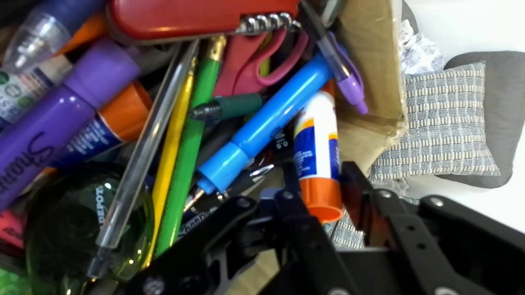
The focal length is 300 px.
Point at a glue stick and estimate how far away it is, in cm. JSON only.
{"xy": [316, 150], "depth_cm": 16.2}
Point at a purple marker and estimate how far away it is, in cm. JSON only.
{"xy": [33, 139], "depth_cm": 9.8}
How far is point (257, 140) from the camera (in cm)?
15.9
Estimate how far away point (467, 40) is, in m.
1.36
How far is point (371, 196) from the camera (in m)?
0.13
